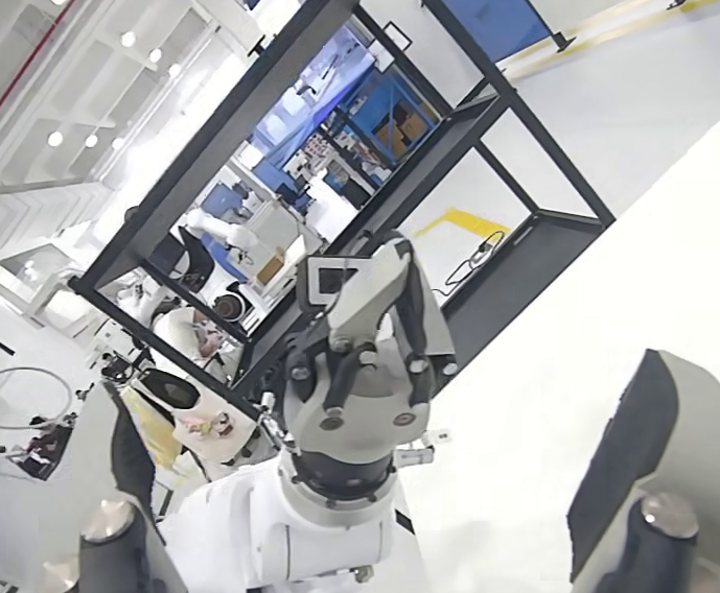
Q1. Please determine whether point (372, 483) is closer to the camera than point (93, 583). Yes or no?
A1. no

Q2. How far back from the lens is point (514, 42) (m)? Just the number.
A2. 3.61

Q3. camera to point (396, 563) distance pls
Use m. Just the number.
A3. 1.30

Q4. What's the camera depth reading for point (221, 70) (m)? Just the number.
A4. 4.73

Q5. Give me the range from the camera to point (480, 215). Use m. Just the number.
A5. 2.45

